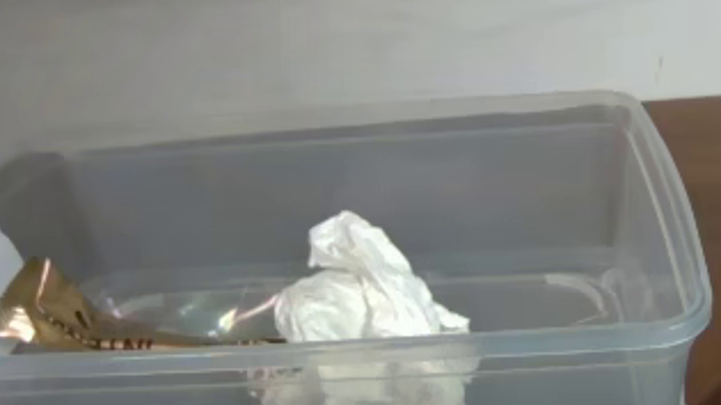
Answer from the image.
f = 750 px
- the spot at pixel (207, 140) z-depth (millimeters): 406
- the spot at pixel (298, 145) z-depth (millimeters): 396
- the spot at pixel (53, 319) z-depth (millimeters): 362
